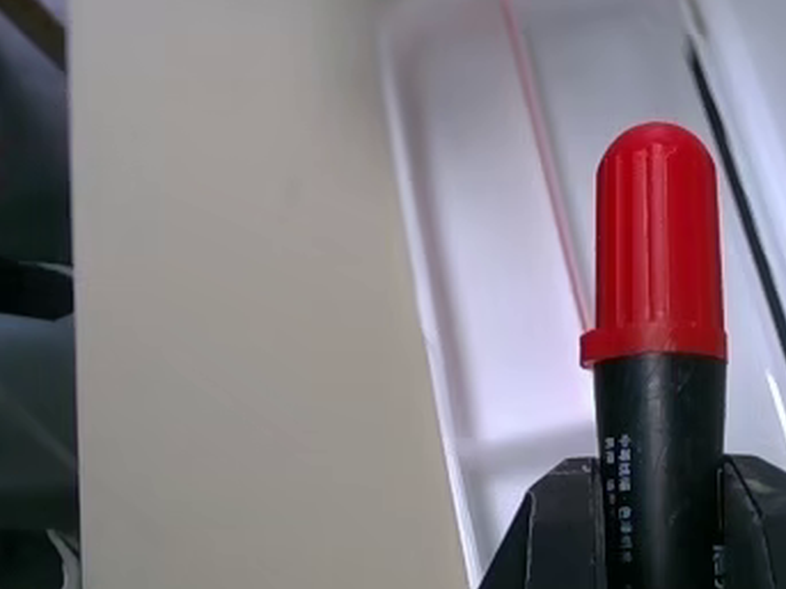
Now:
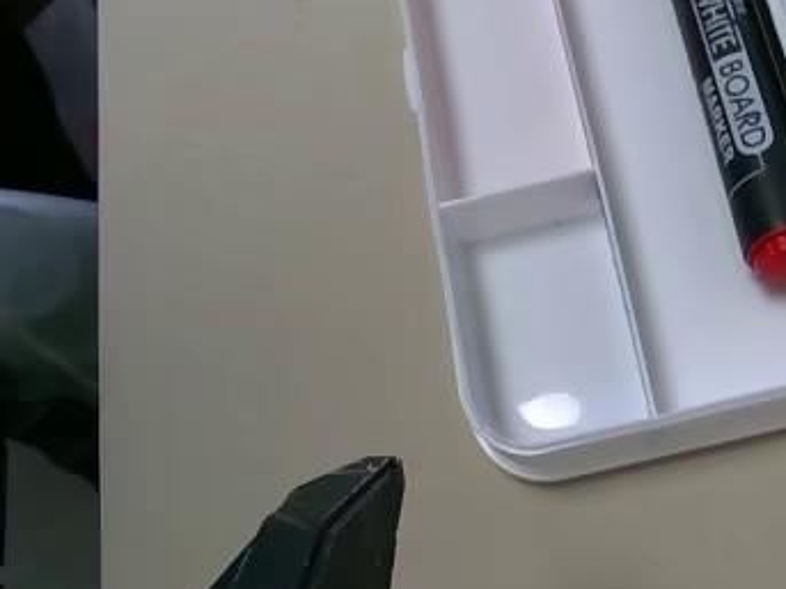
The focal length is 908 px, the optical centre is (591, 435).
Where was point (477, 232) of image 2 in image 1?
[485, 466]
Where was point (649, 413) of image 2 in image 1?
out of view
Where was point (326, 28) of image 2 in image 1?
[320, 229]
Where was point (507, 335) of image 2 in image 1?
hidden
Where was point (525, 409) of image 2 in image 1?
out of view
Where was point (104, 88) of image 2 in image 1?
[76, 271]
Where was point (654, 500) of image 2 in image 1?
out of view
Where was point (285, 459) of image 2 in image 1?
out of view
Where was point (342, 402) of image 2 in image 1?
out of view
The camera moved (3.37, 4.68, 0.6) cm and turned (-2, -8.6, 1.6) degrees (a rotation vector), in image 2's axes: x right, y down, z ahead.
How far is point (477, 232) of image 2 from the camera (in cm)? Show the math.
Match in image 1: (485, 466)
Lens distortion: small
Without the rotation = (485, 466) rotated by (2, 8.6, -1.6) degrees = (622, 435)
Parallax in y = 435 - 232 = 203 px
Pixels from centre = 435 - 435 = 0 px
Depth = (focal length · move down - pixels from centre · move ahead) / parallax = (908 · 4.68 - 0 · 0.6) / 203 = (4249.44 - 0) / 203 = 4249.44 / 203 = 20.9 cm
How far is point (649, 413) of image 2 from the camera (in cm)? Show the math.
Match in image 1: out of view, so can't triangulate
Estimated depth ≈ 18.2 cm
